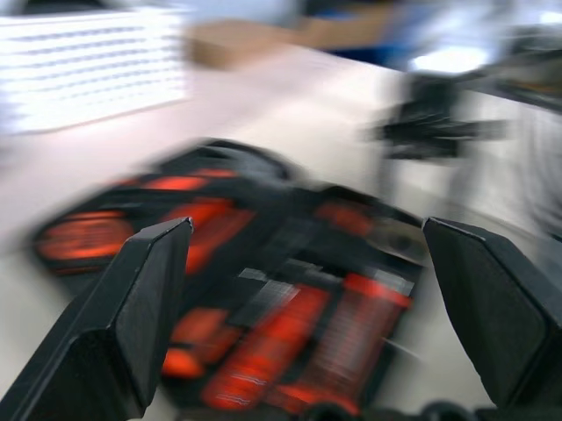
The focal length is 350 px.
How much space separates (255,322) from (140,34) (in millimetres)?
402

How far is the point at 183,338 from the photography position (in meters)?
0.210

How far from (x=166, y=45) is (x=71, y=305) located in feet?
1.598

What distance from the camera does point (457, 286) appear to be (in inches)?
3.30

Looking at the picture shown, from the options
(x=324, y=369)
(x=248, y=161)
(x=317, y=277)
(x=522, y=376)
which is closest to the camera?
(x=522, y=376)

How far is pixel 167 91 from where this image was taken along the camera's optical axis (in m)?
0.504

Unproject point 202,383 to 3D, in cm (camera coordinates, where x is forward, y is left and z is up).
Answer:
(19.2, 4.3, -9.7)

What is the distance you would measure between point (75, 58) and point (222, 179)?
0.811 ft

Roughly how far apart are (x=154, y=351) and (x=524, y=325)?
0.237ft

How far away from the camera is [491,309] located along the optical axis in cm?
7.1

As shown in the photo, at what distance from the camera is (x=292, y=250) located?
0.273 meters

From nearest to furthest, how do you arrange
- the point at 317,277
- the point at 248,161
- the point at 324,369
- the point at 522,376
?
the point at 522,376
the point at 324,369
the point at 317,277
the point at 248,161

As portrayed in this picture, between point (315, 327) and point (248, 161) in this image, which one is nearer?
point (315, 327)

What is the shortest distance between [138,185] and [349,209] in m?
0.196

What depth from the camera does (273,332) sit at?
219 mm

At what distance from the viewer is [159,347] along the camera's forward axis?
0.242 feet

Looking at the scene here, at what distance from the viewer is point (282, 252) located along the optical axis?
26.9 cm

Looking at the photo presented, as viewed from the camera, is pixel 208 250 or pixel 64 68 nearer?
pixel 208 250

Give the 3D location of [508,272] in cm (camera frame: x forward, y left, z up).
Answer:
(6.7, -4.6, -1.2)

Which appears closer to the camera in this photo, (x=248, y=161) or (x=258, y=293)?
(x=258, y=293)

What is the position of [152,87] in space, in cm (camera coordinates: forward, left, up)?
(48.5, 17.9, 17.7)

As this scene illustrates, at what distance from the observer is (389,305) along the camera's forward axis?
24.7 cm

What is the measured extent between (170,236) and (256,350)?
0.488 ft
